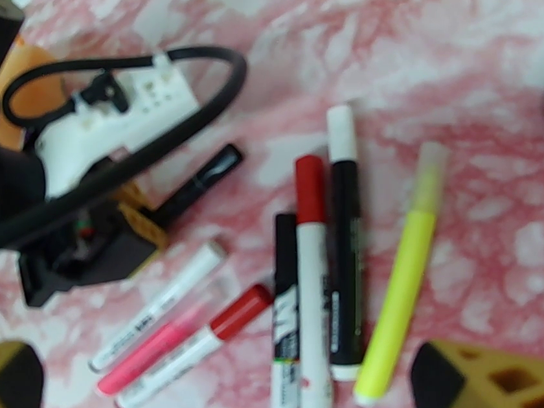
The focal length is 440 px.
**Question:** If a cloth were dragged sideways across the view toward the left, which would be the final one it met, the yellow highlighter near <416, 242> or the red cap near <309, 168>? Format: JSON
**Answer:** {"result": "the red cap"}

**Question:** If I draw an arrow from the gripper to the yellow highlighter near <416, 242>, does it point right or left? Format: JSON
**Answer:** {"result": "right"}

